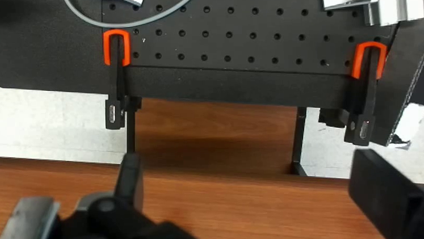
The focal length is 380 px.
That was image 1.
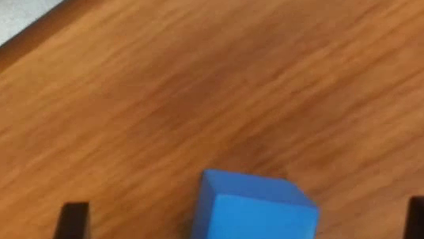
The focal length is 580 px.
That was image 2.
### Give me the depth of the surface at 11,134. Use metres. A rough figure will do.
About 0.18 m.

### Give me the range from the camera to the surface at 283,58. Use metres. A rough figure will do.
About 0.18 m.

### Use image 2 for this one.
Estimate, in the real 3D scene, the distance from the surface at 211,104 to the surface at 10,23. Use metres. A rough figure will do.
About 0.81 m.

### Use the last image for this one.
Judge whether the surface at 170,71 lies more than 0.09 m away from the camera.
Yes.

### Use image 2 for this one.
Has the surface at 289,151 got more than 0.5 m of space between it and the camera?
No.

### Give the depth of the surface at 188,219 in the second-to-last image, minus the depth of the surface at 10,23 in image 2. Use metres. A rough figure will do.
-0.45 m.

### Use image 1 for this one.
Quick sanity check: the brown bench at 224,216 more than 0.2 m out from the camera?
Yes.

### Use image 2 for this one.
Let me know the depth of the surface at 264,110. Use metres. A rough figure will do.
About 0.18 m.

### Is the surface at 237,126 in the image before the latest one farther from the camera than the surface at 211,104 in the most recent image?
Yes.

